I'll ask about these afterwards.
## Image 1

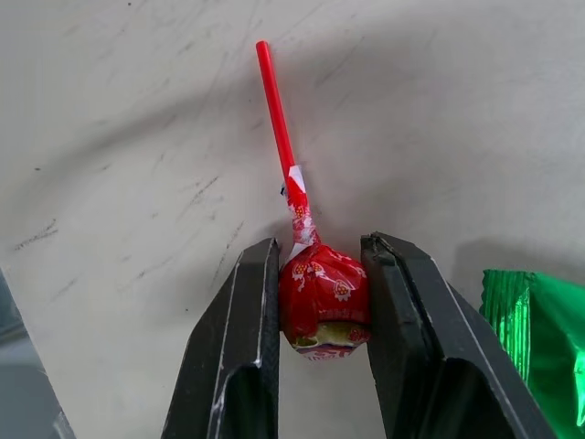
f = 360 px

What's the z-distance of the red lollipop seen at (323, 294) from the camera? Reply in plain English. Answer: Maybe 8.1 cm.
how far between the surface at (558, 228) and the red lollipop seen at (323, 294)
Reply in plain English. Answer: Just about 6.7 cm.
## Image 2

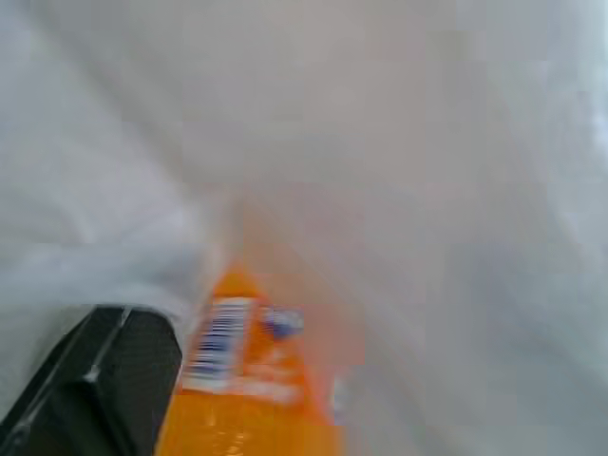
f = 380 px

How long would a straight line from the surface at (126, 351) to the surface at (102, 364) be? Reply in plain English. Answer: ~0.6 cm
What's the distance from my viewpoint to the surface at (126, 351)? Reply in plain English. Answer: The depth is 6.8 cm.
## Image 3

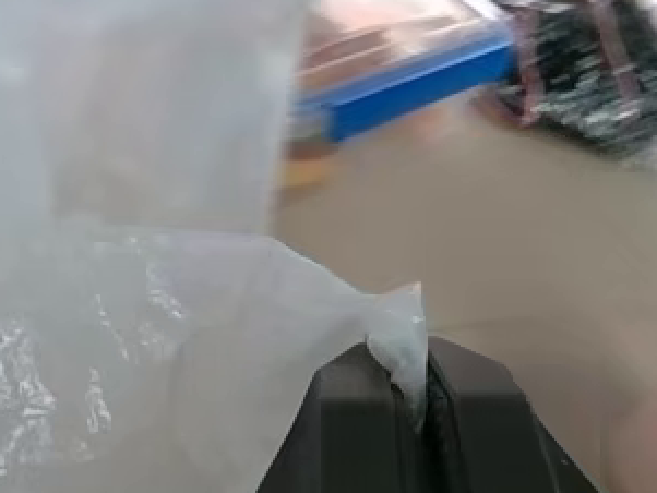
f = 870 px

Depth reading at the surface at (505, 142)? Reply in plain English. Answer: About 52.1 cm from the camera.
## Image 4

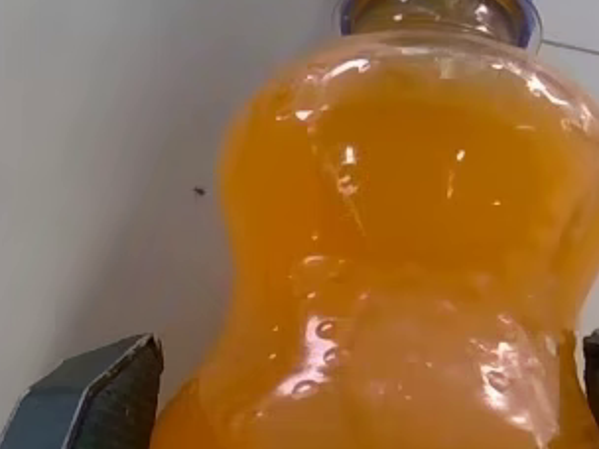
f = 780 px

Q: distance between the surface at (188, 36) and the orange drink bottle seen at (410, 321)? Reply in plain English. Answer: The distance is about 8.5 cm.
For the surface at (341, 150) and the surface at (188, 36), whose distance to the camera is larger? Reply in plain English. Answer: The farther one is the surface at (188, 36).
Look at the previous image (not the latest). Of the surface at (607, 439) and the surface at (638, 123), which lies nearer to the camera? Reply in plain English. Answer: Closer: the surface at (607, 439)
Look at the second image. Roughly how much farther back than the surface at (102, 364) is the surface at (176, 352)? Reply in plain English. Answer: Just about 2.3 cm.
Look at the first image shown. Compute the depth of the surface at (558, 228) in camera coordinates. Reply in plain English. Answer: Somewhere near 9.4 cm.
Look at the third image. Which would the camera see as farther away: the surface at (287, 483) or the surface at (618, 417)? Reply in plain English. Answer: That's the surface at (618, 417).
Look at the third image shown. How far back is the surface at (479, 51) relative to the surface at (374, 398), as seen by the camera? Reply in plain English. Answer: Approximately 36.4 cm.
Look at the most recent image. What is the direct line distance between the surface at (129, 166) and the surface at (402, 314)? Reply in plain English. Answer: My estimate is 6.8 cm.
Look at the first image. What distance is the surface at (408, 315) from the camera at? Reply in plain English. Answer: It's roughly 6.3 cm from the lens.
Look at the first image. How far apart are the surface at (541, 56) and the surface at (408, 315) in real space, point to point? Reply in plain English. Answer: approx 8.4 cm
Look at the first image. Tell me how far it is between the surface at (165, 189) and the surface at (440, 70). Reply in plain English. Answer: Roughly 8.8 cm in a straight line.
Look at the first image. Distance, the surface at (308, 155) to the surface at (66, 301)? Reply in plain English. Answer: About 9.2 cm, straight-line.
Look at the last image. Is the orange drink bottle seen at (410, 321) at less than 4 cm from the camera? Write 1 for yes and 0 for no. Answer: 0
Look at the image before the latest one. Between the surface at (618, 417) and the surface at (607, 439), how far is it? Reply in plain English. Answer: Around 1.6 cm, point to point.
